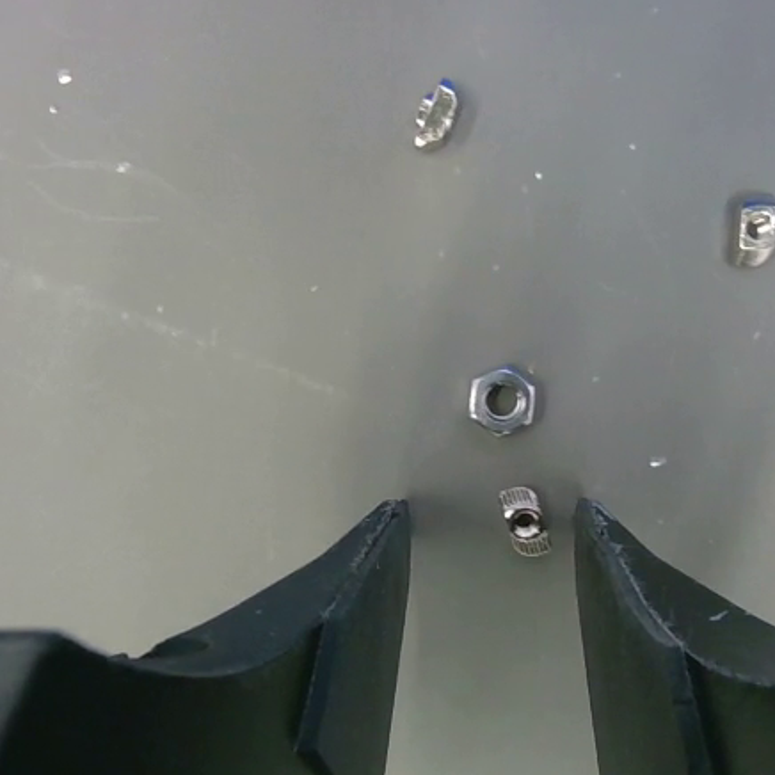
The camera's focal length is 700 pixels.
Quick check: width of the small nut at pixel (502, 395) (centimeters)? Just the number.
1.4
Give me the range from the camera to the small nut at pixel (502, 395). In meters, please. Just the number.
0.151
